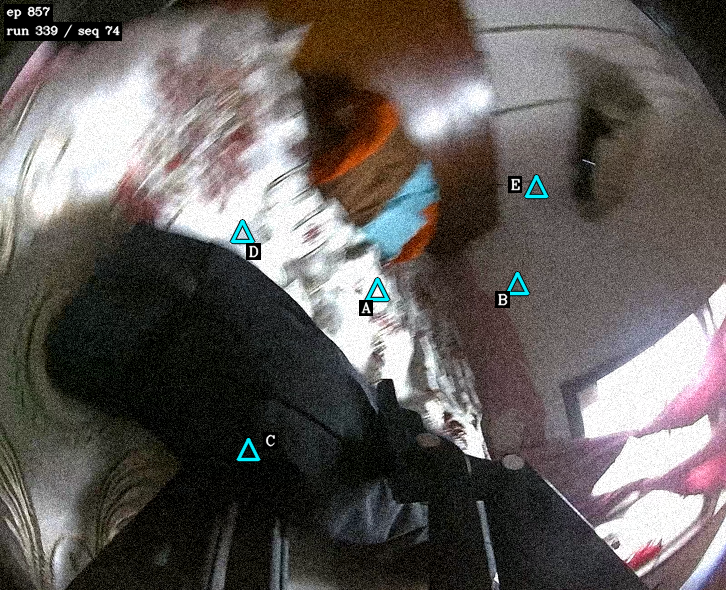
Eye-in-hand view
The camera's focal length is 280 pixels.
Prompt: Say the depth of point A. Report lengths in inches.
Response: 17.3 inches

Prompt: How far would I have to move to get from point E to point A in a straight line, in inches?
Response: 46.3 inches

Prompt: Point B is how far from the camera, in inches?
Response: 48.0 inches

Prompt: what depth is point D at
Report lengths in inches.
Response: 6.8 inches

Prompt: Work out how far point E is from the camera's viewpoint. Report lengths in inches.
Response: 41.4 inches

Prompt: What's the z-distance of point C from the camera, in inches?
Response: 2.7 inches

